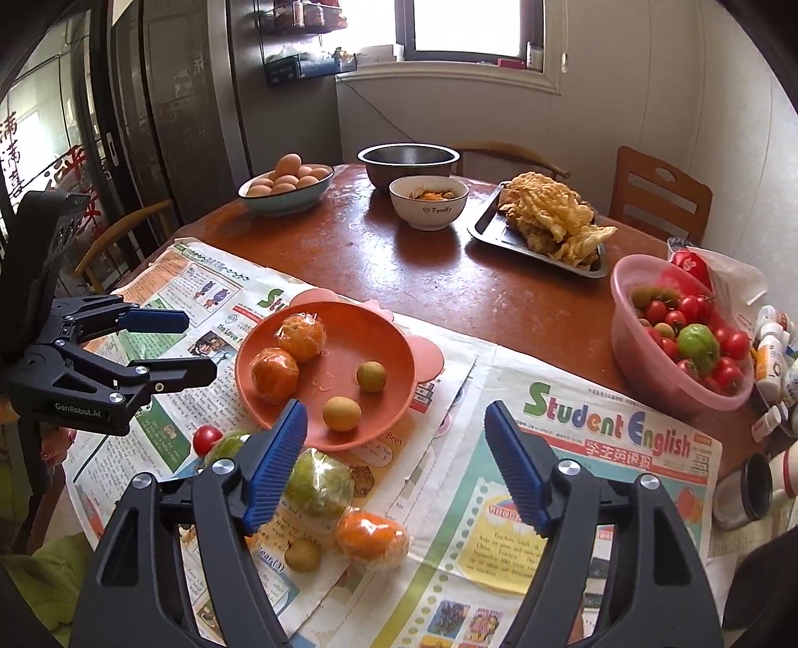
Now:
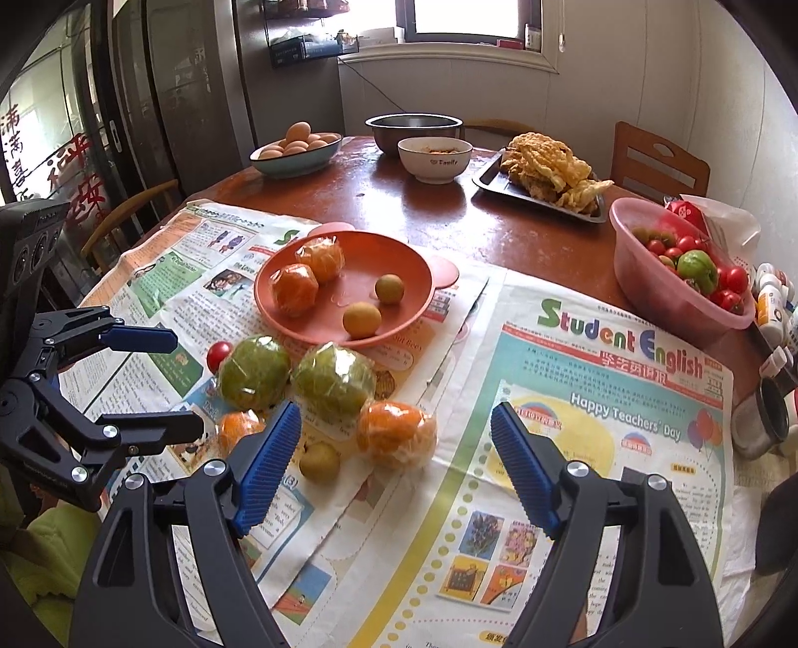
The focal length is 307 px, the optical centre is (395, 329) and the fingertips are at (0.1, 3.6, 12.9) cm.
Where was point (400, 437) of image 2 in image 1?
[373, 553]
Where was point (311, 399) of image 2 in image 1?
[293, 500]
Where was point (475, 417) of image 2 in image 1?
[450, 518]
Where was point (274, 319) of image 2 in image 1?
[255, 406]
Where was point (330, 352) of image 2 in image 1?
[308, 462]
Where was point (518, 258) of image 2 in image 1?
[510, 329]
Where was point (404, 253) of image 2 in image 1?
[388, 332]
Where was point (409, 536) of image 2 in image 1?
[384, 617]
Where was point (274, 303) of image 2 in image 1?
[255, 389]
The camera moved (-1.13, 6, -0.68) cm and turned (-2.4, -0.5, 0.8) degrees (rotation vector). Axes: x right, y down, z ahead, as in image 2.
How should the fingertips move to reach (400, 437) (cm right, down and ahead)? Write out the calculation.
Same point in image 1: (373, 553)
Lens distortion: too large to triangulate
Depth ~ 14.1 cm
Right of the camera ~ 0.3 cm
Down from the camera ~ 5.2 cm
From the fingertips = (right, down, depth) - fingertips = (0.3, 5.2, 14.1) - (0.1, 3.6, 12.9) = (0.2, 1.6, 1.2) cm
Between the fingers? no
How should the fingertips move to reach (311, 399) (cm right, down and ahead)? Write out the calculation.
Same point in image 1: (293, 500)
Lens distortion: too large to triangulate
Depth ~ 16.8 cm
Right of the camera ~ -4.8 cm
Down from the camera ~ 4.0 cm
From the fingertips = (right, down, depth) - fingertips = (-4.8, 4.0, 16.8) - (0.1, 3.6, 12.9) = (-4.9, 0.4, 3.9) cm
Between the fingers? no
